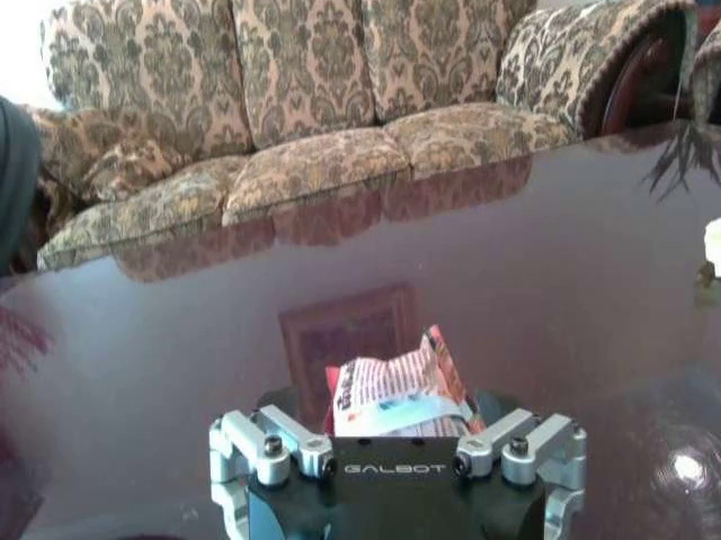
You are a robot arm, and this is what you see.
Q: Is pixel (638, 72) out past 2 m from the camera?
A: No.
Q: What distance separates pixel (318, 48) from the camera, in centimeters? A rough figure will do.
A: 151
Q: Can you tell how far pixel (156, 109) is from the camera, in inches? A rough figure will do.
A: 58
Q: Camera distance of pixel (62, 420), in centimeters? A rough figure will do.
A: 36
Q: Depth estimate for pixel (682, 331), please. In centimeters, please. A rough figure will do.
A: 32
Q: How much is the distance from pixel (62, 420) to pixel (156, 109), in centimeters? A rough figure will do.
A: 138
